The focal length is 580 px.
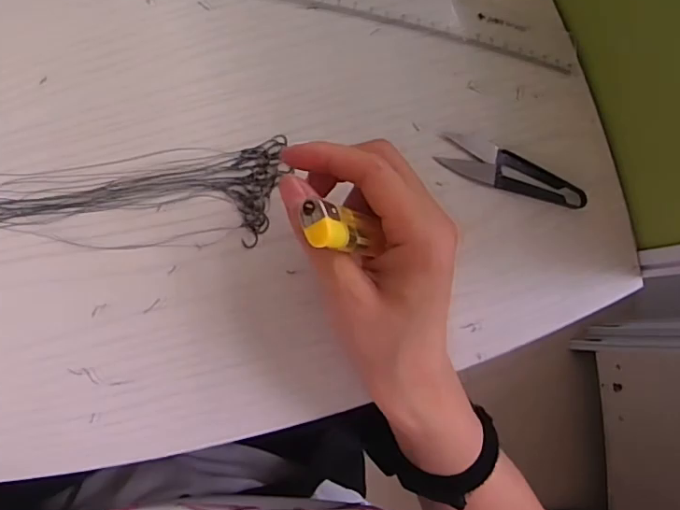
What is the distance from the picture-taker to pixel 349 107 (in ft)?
1.04

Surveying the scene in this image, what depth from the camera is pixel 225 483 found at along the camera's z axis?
402 millimetres

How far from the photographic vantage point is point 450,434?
0.28 m

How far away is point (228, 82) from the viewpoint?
0.30 m

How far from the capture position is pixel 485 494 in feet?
1.03

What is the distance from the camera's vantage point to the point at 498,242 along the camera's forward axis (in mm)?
325

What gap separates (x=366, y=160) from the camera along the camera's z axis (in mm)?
246

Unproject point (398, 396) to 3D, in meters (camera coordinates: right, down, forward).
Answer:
(0.029, 0.065, 0.261)

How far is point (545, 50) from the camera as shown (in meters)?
0.34

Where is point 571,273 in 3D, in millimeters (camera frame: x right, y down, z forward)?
(145, 14, 336)

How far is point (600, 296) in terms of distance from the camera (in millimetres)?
340

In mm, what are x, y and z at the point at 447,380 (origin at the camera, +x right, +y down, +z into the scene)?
(54, 60, 272)
